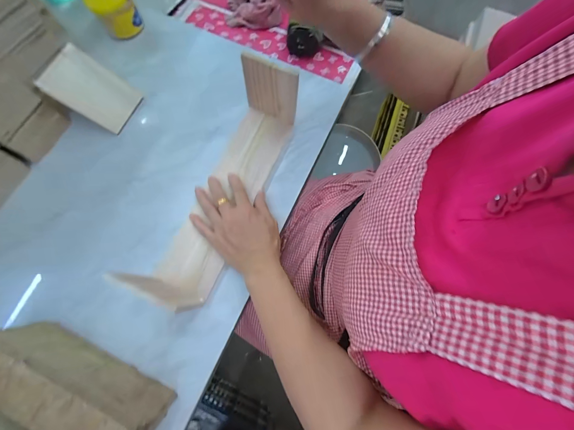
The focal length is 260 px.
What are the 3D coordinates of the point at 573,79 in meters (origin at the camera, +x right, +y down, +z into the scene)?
(0.176, -0.083, 0.161)

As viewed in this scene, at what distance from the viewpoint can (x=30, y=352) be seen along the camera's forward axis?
0.939 feet

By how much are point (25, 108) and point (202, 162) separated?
0.871 ft

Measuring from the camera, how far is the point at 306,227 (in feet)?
1.497

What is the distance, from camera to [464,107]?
0.223 metres

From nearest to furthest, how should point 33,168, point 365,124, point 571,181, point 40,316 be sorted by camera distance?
point 571,181
point 40,316
point 33,168
point 365,124

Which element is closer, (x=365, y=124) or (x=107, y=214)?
(x=107, y=214)

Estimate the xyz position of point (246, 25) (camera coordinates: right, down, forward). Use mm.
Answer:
(-85, -396, 547)

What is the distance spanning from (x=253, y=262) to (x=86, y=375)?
222 millimetres

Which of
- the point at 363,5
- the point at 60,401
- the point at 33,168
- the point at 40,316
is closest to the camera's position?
the point at 60,401

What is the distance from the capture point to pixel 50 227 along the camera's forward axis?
0.411 m

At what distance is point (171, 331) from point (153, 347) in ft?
0.100

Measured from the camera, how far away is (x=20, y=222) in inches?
16.10

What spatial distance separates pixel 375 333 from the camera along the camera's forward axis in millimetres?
186

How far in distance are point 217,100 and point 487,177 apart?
0.444 meters

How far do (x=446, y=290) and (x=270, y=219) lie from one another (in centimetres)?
25.8

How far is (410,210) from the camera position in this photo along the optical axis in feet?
0.605

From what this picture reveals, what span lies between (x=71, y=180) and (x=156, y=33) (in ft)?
1.084

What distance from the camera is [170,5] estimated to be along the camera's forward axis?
591 mm

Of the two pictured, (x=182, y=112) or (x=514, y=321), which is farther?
(x=182, y=112)

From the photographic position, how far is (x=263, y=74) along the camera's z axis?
388 millimetres

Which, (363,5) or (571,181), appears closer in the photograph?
(571,181)

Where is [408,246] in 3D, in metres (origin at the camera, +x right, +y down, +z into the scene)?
(0.081, 0.021, 0.175)
